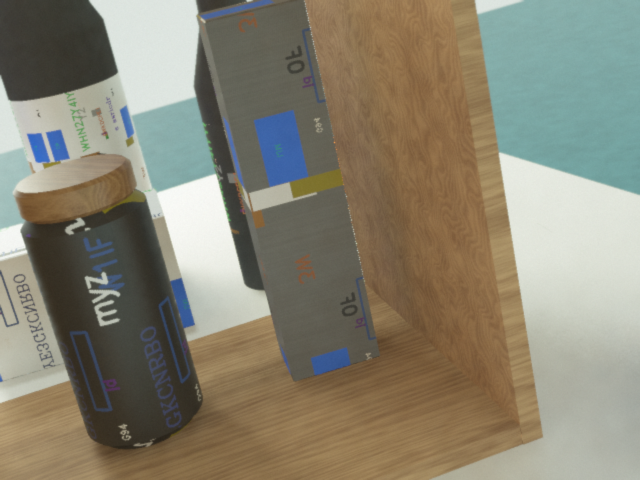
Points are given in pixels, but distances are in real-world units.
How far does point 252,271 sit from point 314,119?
0.208 meters

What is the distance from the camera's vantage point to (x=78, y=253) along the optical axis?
17.80 inches

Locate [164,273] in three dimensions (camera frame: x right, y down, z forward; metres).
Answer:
(-0.074, 0.016, 0.485)

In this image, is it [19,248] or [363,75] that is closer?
[363,75]

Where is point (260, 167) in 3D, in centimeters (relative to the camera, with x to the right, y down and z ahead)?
(-2.8, -3.5, 48.5)

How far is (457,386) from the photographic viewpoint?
0.485m

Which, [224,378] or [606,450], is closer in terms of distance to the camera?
[606,450]

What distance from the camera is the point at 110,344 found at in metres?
0.468

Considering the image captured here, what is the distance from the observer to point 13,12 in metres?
0.646

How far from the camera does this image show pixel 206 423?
503 mm

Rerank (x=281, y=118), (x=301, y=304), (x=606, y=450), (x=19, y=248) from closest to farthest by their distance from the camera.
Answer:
(x=606, y=450)
(x=281, y=118)
(x=301, y=304)
(x=19, y=248)

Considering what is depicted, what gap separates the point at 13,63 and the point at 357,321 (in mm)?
296

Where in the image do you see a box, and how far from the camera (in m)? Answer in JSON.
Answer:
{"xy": [290, 182], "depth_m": 0.491}

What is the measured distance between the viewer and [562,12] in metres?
5.173

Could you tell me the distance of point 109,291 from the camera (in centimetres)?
46.0

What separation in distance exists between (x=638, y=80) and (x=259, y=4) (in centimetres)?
342.5

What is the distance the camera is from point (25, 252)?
606 millimetres

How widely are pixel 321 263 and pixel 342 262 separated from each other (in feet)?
0.035
